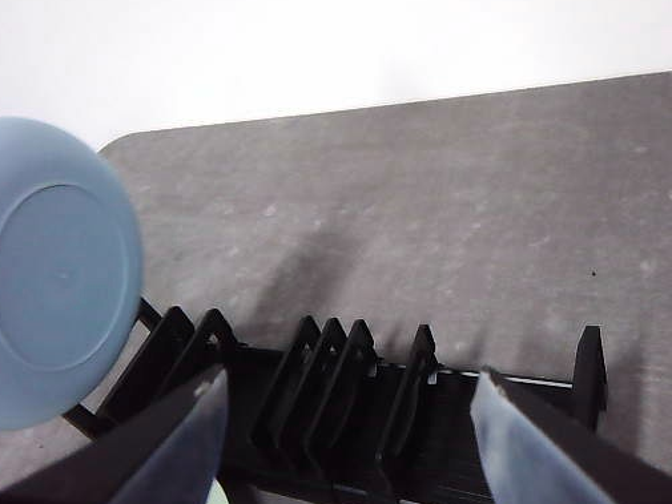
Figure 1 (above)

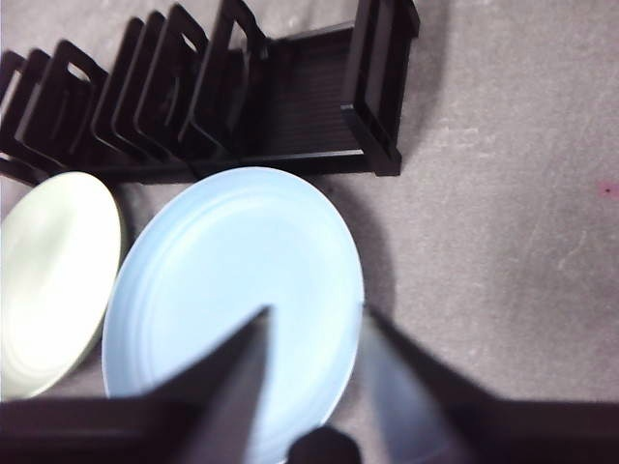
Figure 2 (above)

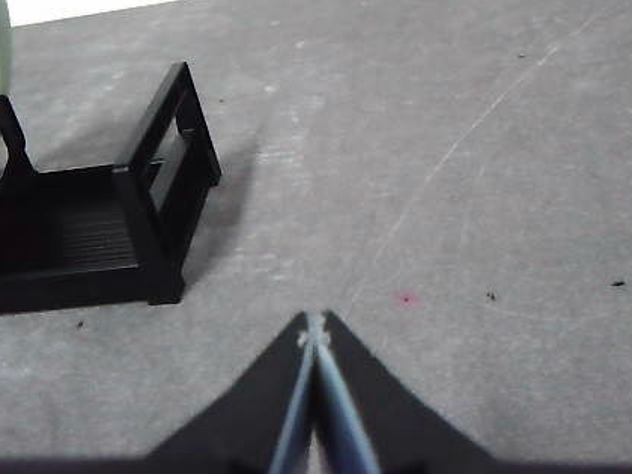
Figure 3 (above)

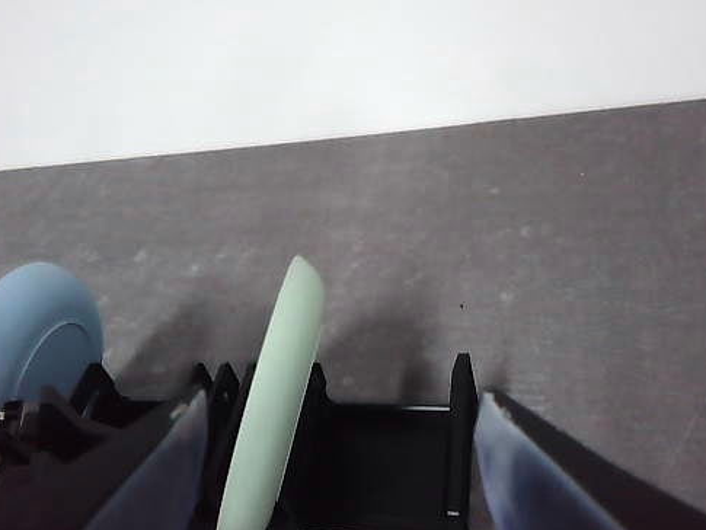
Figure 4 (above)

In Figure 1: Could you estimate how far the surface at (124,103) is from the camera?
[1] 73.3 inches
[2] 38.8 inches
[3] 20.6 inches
2
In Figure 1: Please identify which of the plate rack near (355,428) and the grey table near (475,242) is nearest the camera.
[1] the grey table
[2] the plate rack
2
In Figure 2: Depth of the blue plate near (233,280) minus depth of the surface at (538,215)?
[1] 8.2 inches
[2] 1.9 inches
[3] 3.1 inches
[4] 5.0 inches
3
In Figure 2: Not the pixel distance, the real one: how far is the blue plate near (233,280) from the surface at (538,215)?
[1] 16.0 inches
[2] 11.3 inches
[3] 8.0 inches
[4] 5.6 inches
3
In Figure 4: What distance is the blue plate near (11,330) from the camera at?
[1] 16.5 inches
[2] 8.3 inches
1
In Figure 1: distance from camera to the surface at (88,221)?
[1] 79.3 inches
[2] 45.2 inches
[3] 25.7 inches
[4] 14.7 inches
4
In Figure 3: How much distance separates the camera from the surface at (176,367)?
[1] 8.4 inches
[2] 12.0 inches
2
